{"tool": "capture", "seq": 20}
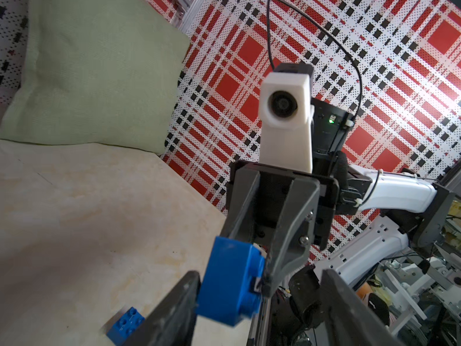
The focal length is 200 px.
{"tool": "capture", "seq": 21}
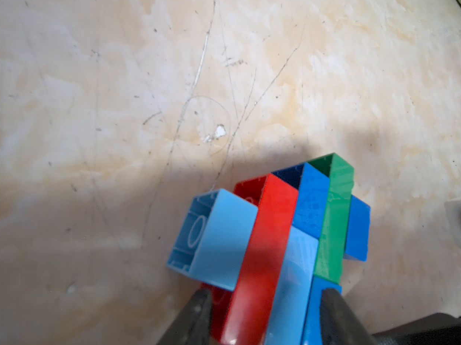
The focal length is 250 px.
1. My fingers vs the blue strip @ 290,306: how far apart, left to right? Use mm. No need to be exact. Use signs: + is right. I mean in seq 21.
+11
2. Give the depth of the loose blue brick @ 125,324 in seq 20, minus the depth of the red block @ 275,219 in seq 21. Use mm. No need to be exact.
145
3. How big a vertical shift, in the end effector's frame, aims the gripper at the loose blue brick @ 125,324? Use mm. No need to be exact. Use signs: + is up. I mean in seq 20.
-194
